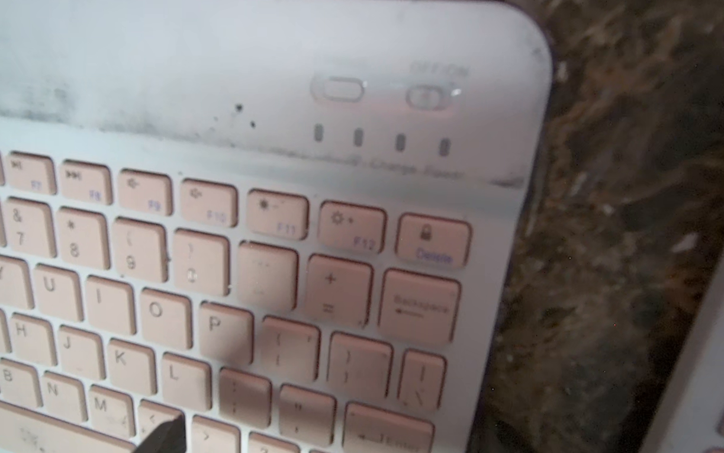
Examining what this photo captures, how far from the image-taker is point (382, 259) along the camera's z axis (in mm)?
85

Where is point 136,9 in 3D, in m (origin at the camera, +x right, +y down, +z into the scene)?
(-0.048, -0.043, 0.078)

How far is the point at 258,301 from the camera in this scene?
0.303 feet

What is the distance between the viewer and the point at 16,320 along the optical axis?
0.107m

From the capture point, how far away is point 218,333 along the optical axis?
0.317 feet

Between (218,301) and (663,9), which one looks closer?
(663,9)

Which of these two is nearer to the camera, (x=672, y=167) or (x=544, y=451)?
(x=672, y=167)

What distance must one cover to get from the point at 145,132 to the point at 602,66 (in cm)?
9.2

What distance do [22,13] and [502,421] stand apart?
13.8 centimetres

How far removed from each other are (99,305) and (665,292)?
130 millimetres

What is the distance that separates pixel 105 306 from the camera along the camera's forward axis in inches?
3.95

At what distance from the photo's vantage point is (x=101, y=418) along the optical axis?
11.3 cm

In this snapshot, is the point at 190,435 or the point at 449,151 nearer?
the point at 449,151

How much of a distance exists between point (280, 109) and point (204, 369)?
65 mm

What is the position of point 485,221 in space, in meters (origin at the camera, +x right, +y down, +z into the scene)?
(0.024, -0.001, 0.080)

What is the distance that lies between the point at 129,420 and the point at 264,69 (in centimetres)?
10.0

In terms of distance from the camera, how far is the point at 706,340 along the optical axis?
0.078 metres

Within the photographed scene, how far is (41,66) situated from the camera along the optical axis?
8.5 centimetres

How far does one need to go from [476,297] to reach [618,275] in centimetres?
2.7

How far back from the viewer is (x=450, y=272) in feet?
0.274

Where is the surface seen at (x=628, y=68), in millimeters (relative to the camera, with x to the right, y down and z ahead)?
(46, -26, 72)
